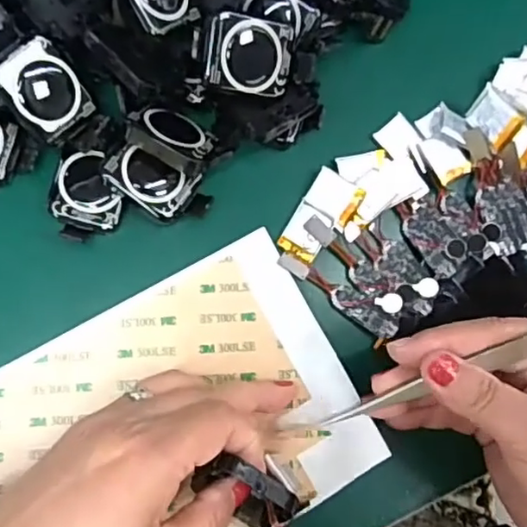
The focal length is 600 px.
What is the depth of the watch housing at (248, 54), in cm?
26.0
